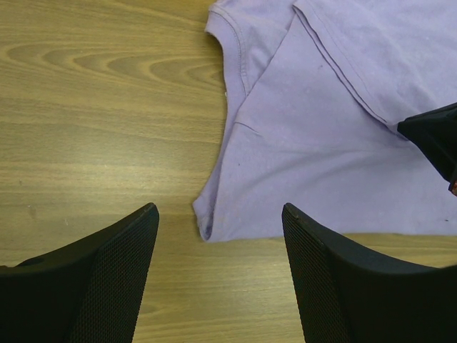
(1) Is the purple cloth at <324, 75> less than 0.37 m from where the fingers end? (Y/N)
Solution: Y
